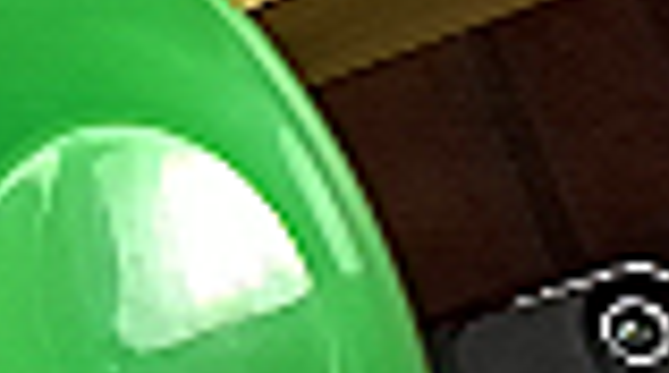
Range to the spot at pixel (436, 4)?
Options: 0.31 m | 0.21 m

0.31 m

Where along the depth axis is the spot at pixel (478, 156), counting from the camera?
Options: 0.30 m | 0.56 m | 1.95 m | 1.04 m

1.04 m

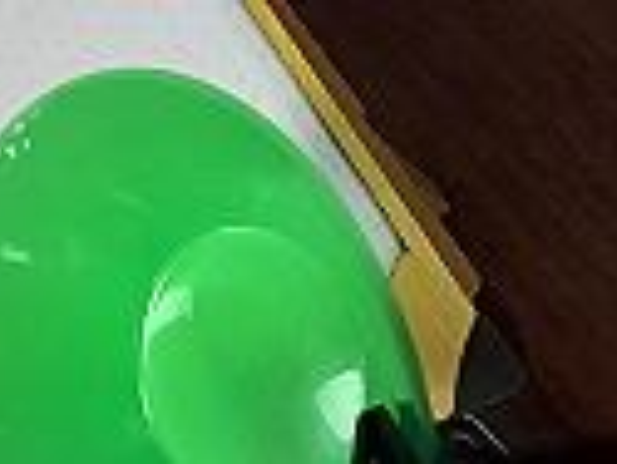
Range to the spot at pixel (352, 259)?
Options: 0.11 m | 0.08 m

0.11 m

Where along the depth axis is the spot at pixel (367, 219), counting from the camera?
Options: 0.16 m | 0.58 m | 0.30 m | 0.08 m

0.30 m

